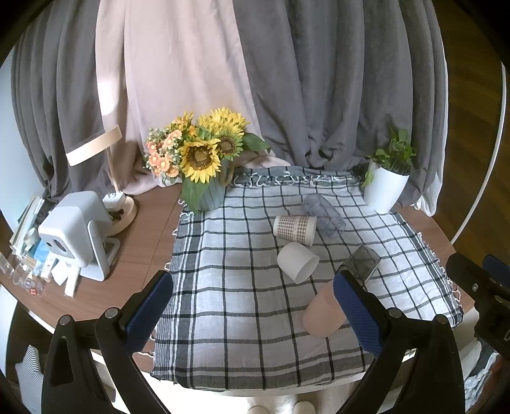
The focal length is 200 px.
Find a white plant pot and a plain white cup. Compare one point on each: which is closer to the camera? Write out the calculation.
White plant pot: pixel (381, 194), depth ≈ 50.6 cm
Plain white cup: pixel (296, 260), depth ≈ 35.3 cm
Compare the depths: 35.3 < 50.6
Closer to the camera: plain white cup
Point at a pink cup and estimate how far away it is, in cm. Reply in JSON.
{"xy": [323, 317], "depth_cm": 25.0}
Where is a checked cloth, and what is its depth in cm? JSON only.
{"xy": [229, 329], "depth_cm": 30.5}
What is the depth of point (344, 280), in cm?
9.6
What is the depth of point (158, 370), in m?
0.230
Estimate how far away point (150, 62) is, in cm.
36.6
